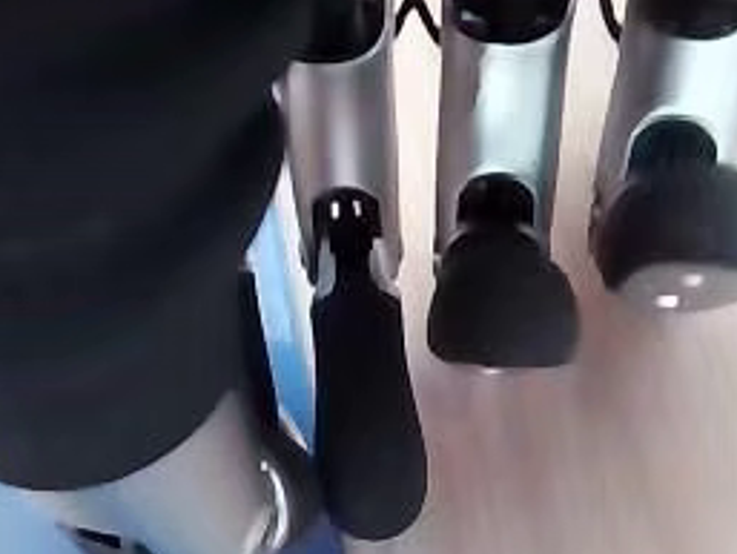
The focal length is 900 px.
Question: I'd like the distance from the camera to the spot at pixel column 732, row 216. Use centimeters.
Answer: roughly 12.6 centimeters

Question: Of the spot at pixel column 718, row 90 and the spot at pixel column 268, row 142, which sits deeper in the scene?
Answer: the spot at pixel column 718, row 90

Question: The spot at pixel column 529, row 311 — depth (centimeters)?
Answer: roughly 12.9 centimeters

Question: Which is more close to camera, the spot at pixel column 652, row 1 or the spot at pixel column 73, row 472?
Answer: the spot at pixel column 73, row 472

Question: How much distance separates the camera from the spot at pixel column 339, row 520 (centimeters)?
Answer: roughly 12.4 centimeters

Question: Measure the straight-line distance from the spot at pixel column 73, row 472 to the spot at pixel column 652, row 1. Use centimeters.
Answer: roughly 9.0 centimeters

